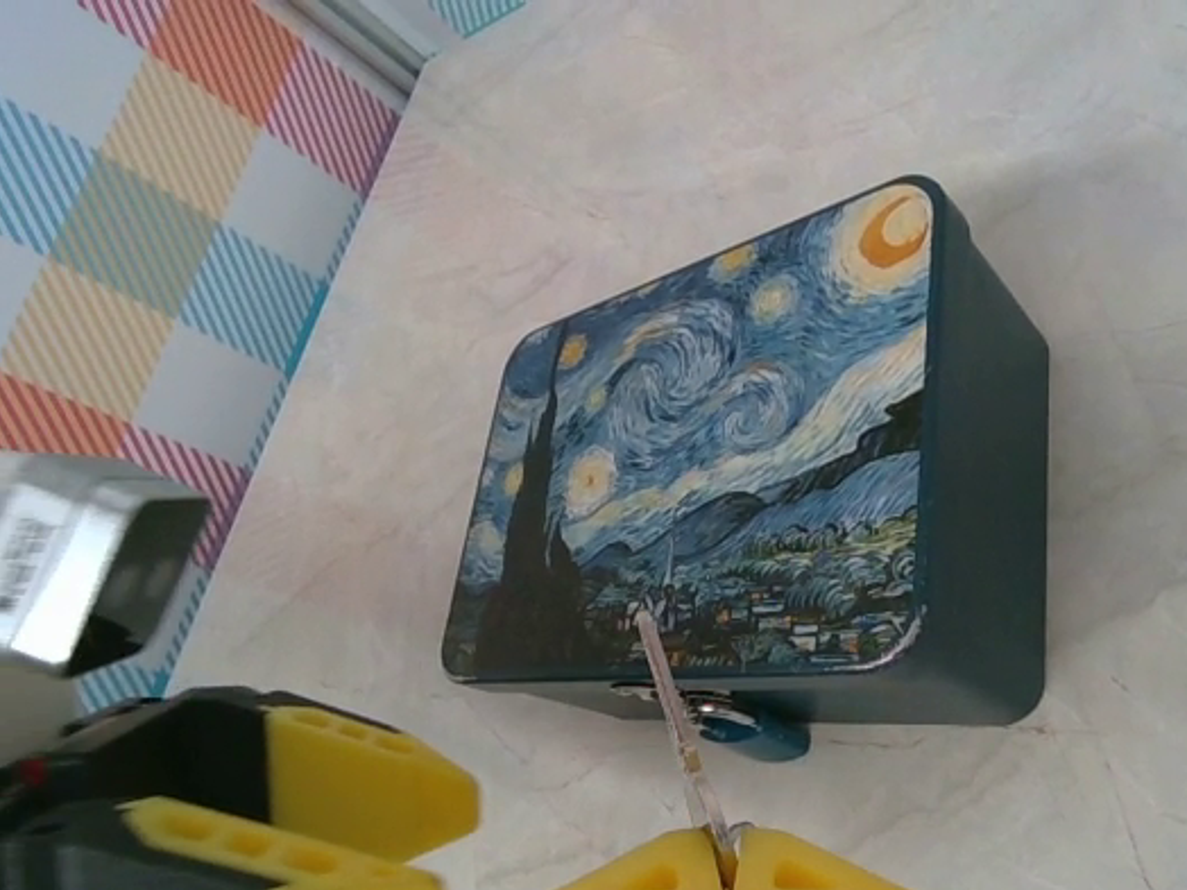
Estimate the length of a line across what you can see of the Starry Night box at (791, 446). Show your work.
Physical size ≈ 18.2 cm
Opposite edges: (491, 439), (1045, 452)
Size in pixels = sqrt((1045 - 491)^2 + (452 - 439)^2) = 554 px
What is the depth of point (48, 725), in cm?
21.1
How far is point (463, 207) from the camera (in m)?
0.588
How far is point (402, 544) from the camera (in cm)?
48.7
